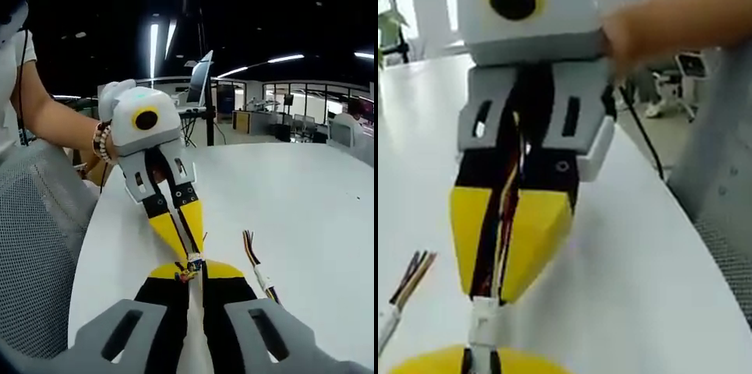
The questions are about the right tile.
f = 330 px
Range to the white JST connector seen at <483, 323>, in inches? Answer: 4.9 inches.
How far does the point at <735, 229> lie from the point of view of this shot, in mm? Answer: 244 millimetres.
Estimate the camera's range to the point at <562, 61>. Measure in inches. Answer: 6.9 inches.
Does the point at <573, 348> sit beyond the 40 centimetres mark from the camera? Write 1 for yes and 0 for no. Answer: 0
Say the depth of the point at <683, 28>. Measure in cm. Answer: 25.9 centimetres.
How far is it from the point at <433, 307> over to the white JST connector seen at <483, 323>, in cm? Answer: 7.6 centimetres.
